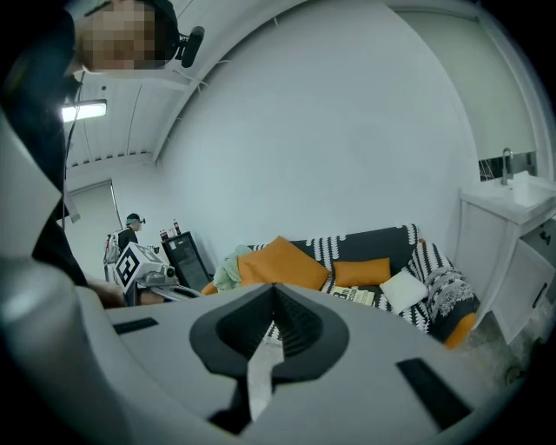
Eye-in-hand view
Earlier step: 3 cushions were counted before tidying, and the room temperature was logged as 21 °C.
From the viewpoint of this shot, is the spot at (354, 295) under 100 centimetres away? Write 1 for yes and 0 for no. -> 1
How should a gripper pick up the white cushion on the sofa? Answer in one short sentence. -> Pinch it gently by a corner or edge and lift it slowly.
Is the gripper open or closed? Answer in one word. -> Closed
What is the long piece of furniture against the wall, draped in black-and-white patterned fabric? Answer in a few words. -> A sofa
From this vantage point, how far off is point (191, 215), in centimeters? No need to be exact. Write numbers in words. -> Two hundred three centimetres
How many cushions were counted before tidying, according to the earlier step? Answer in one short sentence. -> 3 cushions were counted before tidying.
